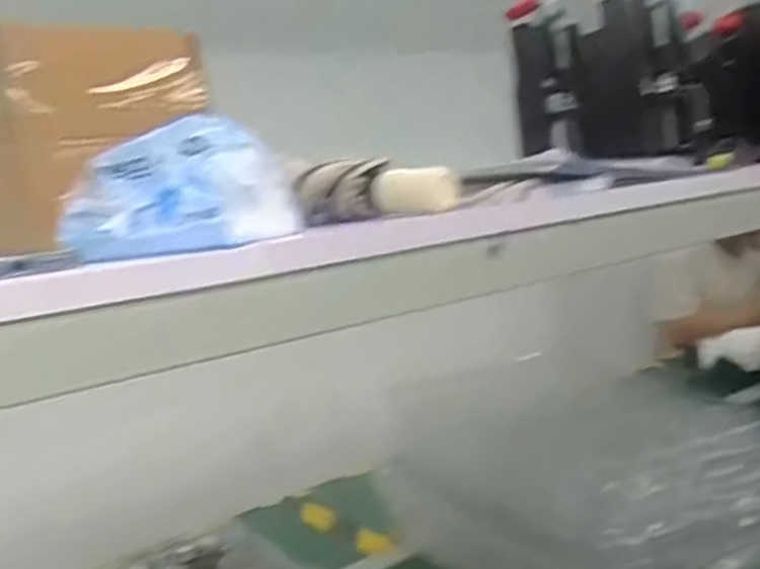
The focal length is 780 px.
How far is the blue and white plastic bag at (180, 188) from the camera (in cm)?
49.6
